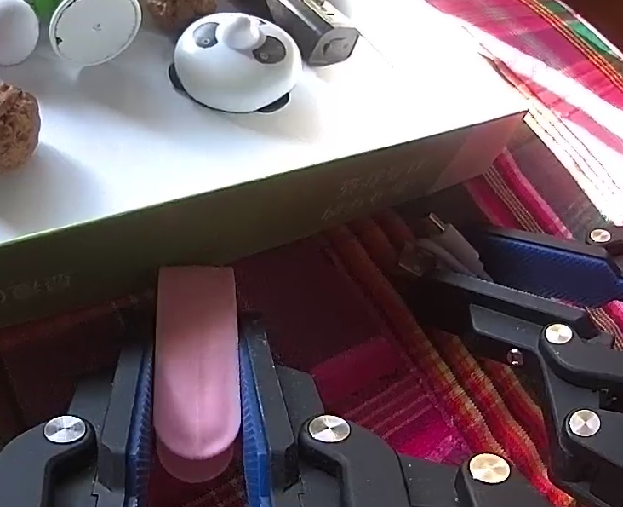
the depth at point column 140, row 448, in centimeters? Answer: 7.8
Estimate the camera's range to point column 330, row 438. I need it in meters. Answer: 0.083
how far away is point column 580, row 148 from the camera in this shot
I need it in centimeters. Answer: 24.4
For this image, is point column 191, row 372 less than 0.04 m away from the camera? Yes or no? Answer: No
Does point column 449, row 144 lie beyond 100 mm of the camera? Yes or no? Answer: Yes
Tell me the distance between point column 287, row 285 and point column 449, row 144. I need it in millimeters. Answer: 65
